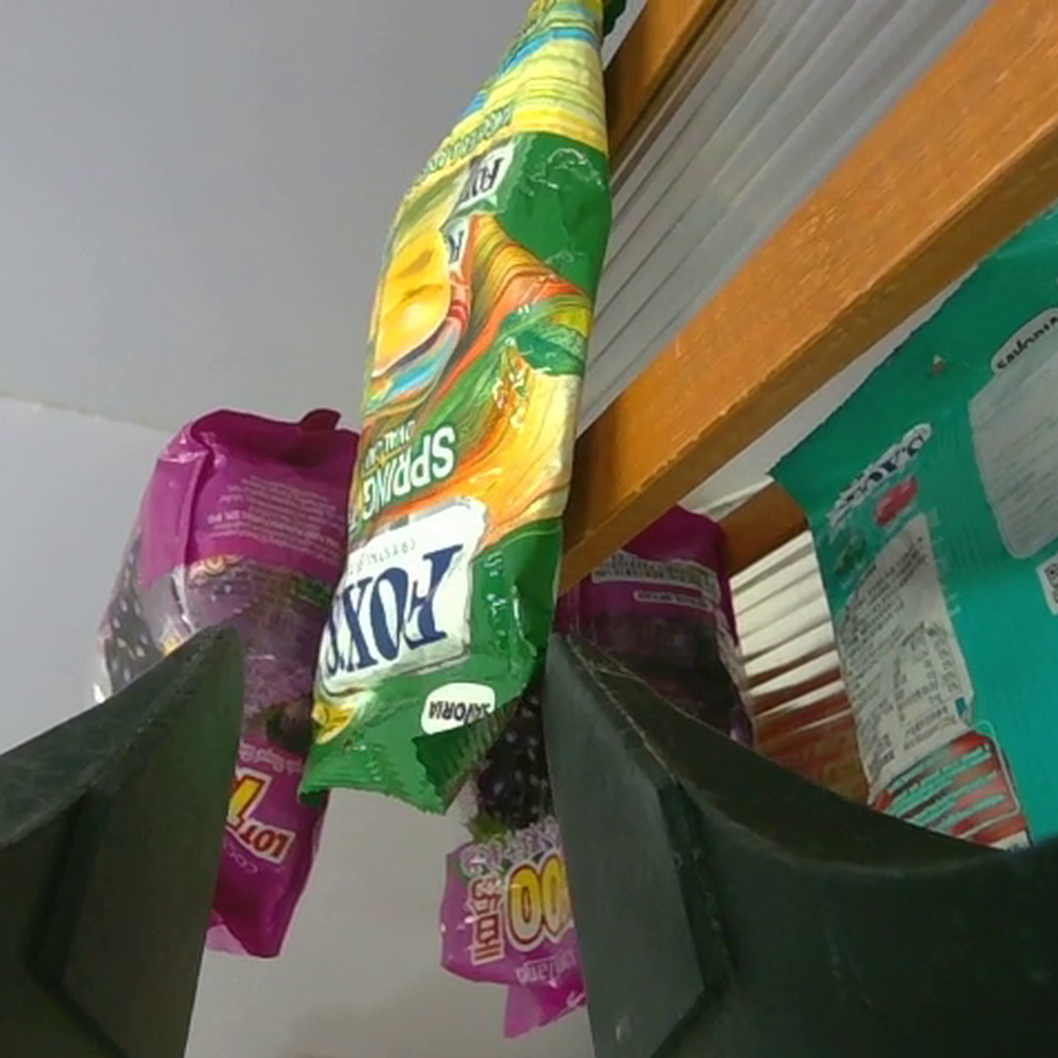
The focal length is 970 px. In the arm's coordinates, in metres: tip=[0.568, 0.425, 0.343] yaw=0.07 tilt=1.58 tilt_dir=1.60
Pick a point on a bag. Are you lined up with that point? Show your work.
Bag: at (238, 542)
Going straight down, the gripper lands at: (1052, 791)
Offset right in the picture: about -0.093 m
Offset up in the picture: about 0.095 m
Picture right, in the arm's axes = (cos(yaw), sin(yaw)) = (cos(0.07), sin(0.07)) = (0.998, 0.070)
Picture up, in the arm's axes = (-sin(yaw), cos(yaw)) = (-0.070, 0.998)
Move = offset right * picture right + offset up * picture up = -0.093 * (0.998, 0.070) + 0.095 * (-0.070, 0.998) = (-0.099, 0.088) m
Target = tip + move = (0.568, 0.425) + (-0.099, 0.088) = (0.469, 0.513) m
Distance to move = sqrt((-0.099)^2 + 0.088^2) = 0.132 m
Lined up (within 0.02 m)? 0.132 >= 0.02, so no
